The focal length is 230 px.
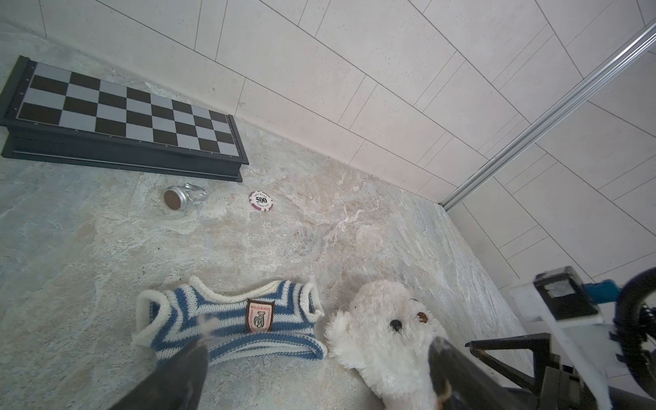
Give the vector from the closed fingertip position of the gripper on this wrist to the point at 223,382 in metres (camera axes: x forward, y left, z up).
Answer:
(0.120, 0.086, -0.093)

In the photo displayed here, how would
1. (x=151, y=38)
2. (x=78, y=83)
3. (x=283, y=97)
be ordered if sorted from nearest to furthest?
(x=78, y=83) < (x=151, y=38) < (x=283, y=97)

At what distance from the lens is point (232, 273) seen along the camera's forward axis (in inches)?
11.14

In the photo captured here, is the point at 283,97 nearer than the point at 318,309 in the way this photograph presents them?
No

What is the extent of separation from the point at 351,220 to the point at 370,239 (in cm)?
5.4

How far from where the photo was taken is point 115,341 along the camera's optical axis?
19.3cm

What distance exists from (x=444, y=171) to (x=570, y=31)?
1.256 ft

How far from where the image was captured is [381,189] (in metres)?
0.662

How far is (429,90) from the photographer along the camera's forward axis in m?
0.571

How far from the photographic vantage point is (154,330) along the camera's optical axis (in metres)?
0.181

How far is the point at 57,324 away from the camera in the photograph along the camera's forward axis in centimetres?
18.1

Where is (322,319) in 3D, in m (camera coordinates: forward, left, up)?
(0.306, -0.007, -0.127)

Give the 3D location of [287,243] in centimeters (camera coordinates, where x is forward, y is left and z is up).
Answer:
(35.6, 4.6, -3.6)

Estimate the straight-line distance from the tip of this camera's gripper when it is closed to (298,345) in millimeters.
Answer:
176

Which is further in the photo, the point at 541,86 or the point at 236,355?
the point at 541,86

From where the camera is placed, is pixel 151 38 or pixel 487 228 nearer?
pixel 151 38

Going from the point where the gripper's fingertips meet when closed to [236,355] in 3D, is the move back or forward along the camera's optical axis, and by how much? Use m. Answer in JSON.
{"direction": "forward", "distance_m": 0.132}

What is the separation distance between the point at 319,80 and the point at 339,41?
7.8 cm

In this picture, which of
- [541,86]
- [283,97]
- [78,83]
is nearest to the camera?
[78,83]

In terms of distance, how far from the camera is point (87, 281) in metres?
0.207

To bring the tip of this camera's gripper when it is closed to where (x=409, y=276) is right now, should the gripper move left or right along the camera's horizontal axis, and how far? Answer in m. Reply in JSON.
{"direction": "right", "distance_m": 0.190}

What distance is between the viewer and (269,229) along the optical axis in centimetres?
35.4

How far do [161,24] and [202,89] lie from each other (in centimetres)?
10.7

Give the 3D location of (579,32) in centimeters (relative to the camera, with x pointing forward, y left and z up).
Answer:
(52.7, -60.4, 39.8)

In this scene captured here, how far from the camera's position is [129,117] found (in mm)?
298

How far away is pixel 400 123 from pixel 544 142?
1.501ft

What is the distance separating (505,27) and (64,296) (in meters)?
0.826
